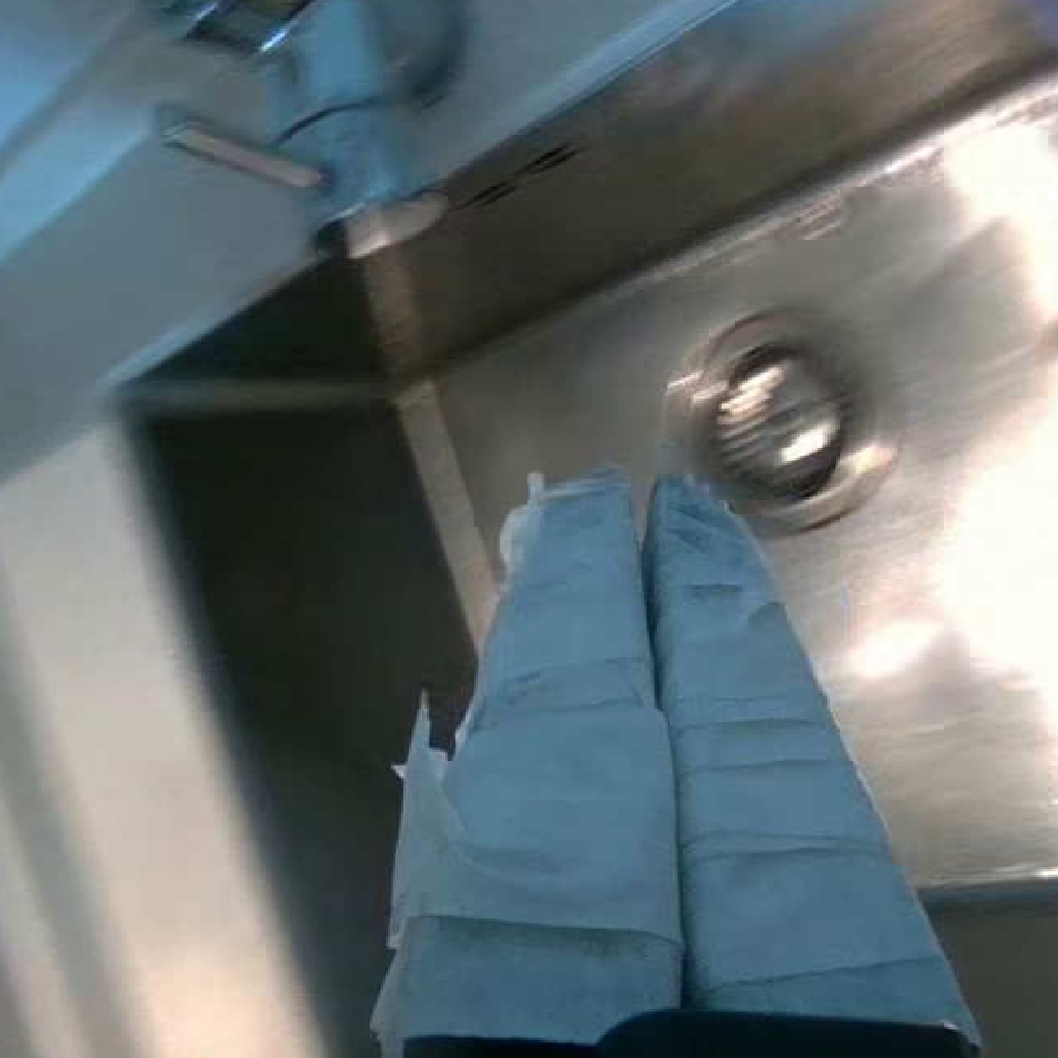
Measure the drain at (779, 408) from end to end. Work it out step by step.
True span ≈ 11.7 cm
Edge pixels: (724, 335), (852, 505)
Apparent span = √((852 - 724)² + (505 - 335)²) = 213 px
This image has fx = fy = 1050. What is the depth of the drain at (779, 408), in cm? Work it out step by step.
Depth = focal length · true span / apparent span = 1050 · 11.7 / 213 = 57.7 cm
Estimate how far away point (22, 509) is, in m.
0.59
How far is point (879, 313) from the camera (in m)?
0.53
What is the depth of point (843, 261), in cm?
53.8
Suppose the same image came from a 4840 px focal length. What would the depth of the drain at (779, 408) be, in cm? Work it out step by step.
Depth = focal length · true span / apparent span = 4840 · 11.7 / 213 = 265.9 cm
